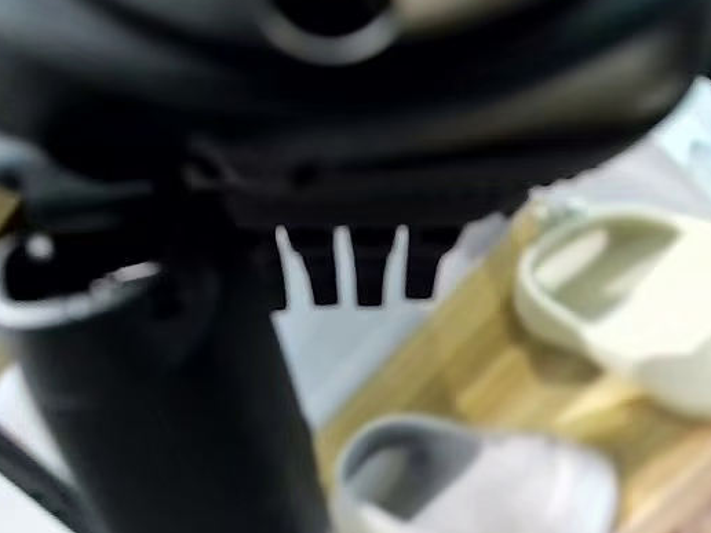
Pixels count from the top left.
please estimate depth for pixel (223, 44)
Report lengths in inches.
2 inches.
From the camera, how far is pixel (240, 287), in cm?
6 centimetres.
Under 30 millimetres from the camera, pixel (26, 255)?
No.
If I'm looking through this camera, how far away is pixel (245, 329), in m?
0.06 metres.
